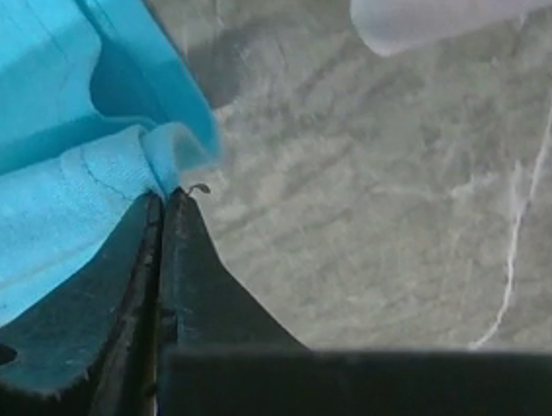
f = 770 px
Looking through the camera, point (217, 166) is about 0.22 m away.
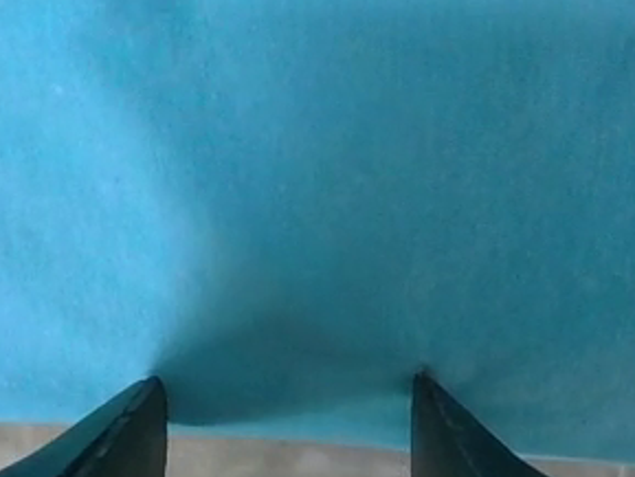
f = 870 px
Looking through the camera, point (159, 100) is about 0.13 m away.
